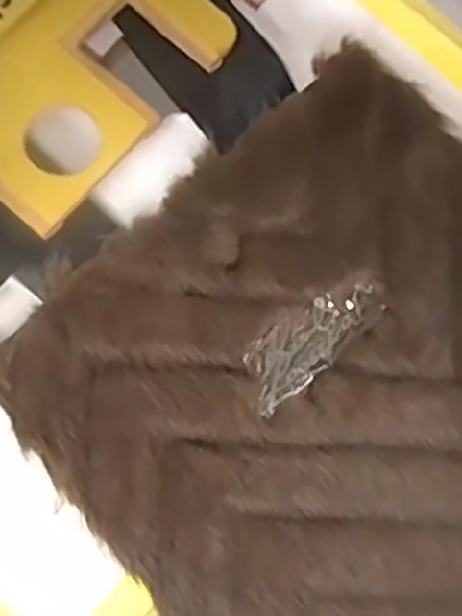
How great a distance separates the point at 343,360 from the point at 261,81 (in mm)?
134

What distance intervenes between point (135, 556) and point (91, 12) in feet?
0.772

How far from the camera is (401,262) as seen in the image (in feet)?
1.094

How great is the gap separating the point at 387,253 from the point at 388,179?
3.3cm

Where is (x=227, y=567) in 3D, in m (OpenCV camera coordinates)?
(-0.001, 0.106, 0.303)

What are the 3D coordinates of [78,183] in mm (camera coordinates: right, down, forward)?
(-64, -52, 338)

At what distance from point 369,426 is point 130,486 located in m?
0.103

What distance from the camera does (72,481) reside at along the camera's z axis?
0.314 meters

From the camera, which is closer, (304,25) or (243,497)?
(243,497)

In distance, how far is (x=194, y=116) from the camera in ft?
1.186

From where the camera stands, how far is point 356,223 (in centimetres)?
33.7

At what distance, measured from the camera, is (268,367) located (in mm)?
331

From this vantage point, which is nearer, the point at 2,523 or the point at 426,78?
the point at 2,523

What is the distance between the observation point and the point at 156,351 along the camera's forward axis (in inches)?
12.61

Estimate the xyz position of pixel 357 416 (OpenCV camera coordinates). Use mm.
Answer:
(54, 47, 318)

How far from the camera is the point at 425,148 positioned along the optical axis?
346 millimetres

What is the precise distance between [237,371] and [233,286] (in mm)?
38

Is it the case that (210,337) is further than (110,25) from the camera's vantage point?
No

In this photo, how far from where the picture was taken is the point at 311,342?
0.334 metres

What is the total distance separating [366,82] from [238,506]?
19.5 centimetres

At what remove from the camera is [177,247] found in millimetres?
332
